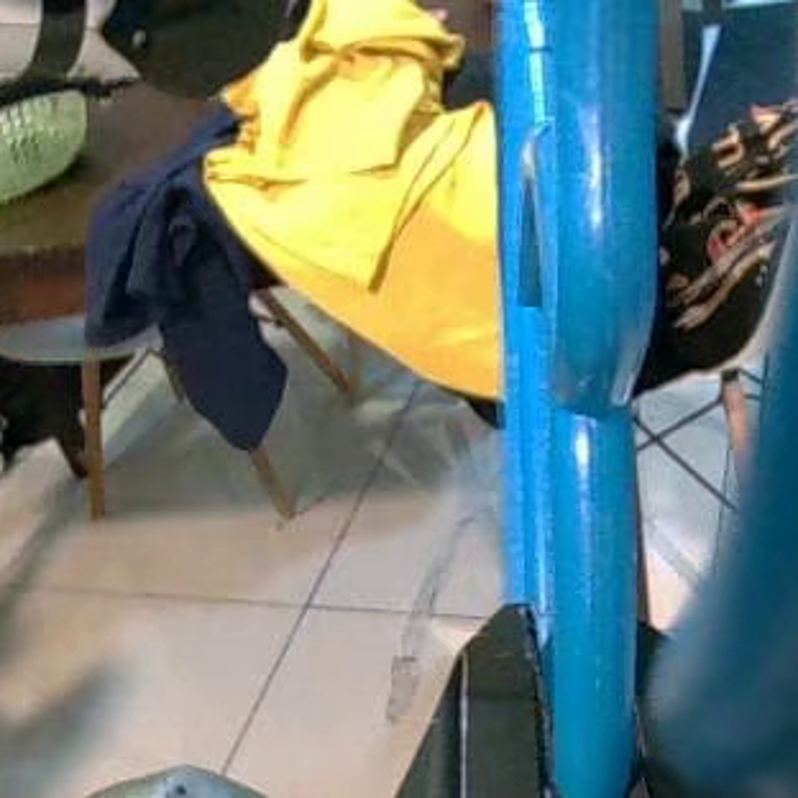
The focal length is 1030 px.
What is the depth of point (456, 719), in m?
0.081
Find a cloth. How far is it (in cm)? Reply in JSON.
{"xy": [170, 267], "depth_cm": 84.9}
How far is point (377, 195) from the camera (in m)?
0.813
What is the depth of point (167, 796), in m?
0.441
